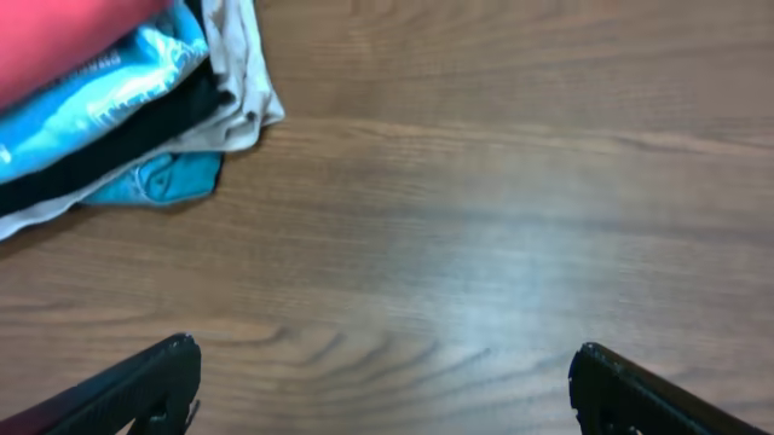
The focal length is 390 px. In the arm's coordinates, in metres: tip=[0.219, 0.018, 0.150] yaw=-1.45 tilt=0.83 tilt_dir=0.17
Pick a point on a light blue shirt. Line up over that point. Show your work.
Light blue shirt: at (122, 73)
Going straight down, the gripper lands at: (401, 366)
Error right in the picture: about -0.149 m
Error up in the picture: about 0.149 m
Picture right, in the arm's axes = (cos(yaw), sin(yaw)) = (cos(-1.45), sin(-1.45)) = (0.121, -0.993)
Picture up, in the arm's axes = (-sin(yaw), cos(yaw)) = (0.993, 0.121)
Move = error right * picture right + error up * picture up = -0.149 * (0.121, -0.993) + 0.149 * (0.993, 0.121) = (0.130, 0.166) m
New position = tip + move = (0.219, 0.018) + (0.130, 0.166) = (0.349, 0.184) m
Distance to move = sqrt(0.130^2 + 0.166^2) = 0.211 m
Already lined up (within 0.02 m)? 0.211 >= 0.02, so no
